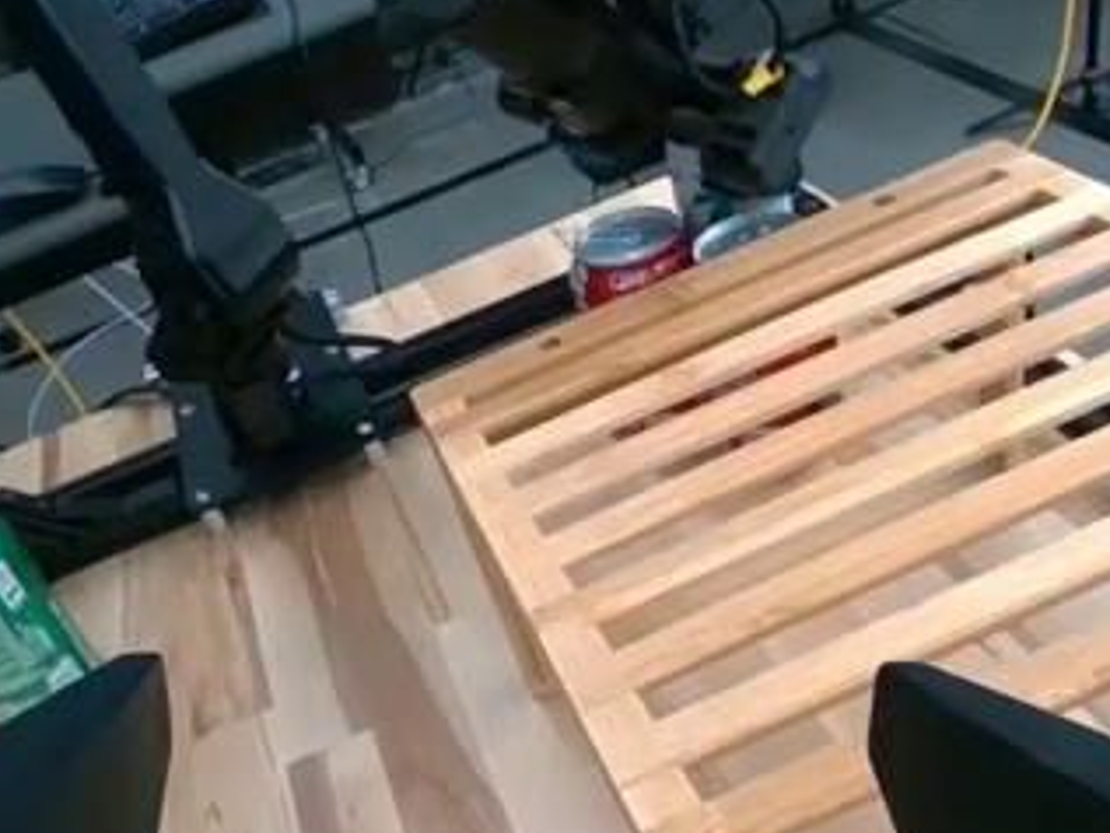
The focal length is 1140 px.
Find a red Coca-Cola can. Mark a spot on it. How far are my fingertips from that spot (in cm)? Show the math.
Where the fingertips would meet: pixel (552, 699), depth ≈ 10.9 cm
Red Coca-Cola can: pixel (635, 246), depth ≈ 55.7 cm
Ahead = object depth − fingertip depth = 55.7 − 10.9 = 44.8 cm
Right of the fingertips ≈ 8.4 cm
Down from the fingertips ≈ -14.6 cm
Total distance = √(ahead² + right² + down²) = √(44.8² + 8.4² + (-14.6)²) = 47.9 cm
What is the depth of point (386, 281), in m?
2.706
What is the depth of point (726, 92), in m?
0.460
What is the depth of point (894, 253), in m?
0.408
